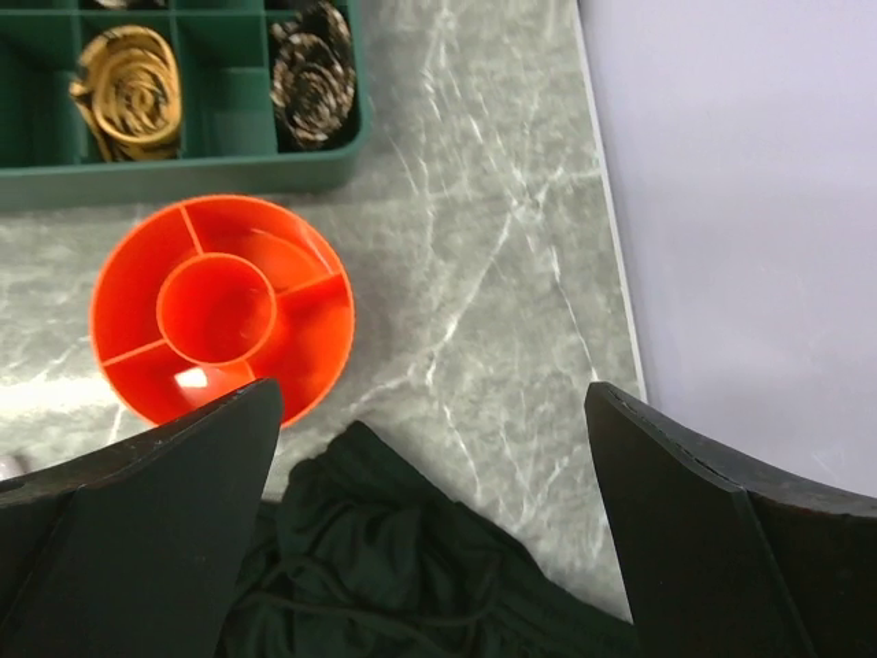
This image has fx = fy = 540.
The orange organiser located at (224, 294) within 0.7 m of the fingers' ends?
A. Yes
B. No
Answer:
A. Yes
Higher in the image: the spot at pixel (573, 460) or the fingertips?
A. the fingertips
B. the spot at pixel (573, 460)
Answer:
A. the fingertips
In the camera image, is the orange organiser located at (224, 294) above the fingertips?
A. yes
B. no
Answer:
A. yes
